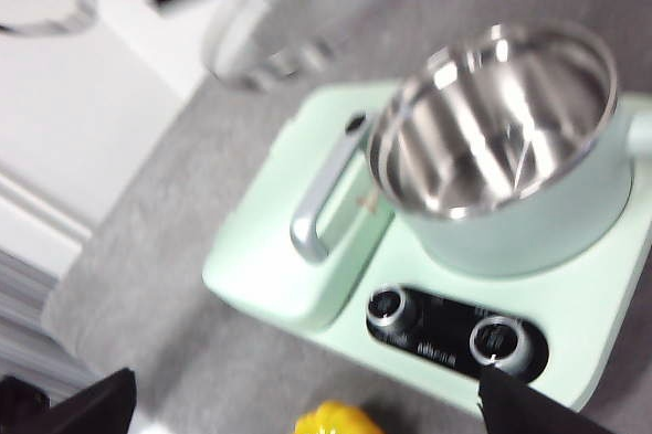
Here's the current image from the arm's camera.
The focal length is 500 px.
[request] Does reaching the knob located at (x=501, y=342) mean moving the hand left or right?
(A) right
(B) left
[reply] A
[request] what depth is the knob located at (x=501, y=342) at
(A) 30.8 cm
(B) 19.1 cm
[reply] A
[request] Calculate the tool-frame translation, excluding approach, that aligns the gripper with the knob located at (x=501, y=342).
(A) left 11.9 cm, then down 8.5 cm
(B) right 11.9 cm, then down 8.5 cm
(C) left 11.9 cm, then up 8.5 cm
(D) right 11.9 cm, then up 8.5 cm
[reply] B
